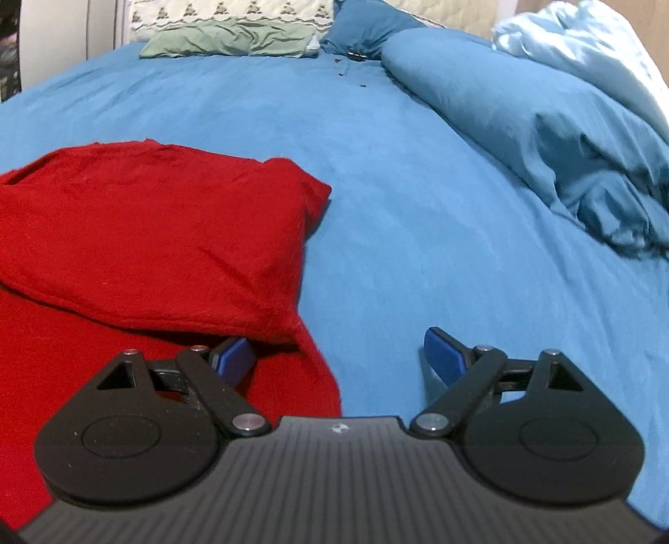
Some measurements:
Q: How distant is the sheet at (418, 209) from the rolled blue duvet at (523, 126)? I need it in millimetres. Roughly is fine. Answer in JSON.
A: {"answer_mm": 199}
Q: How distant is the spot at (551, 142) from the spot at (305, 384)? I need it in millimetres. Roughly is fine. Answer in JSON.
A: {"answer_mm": 347}
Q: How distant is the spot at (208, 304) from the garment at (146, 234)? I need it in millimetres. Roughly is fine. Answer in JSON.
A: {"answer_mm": 72}
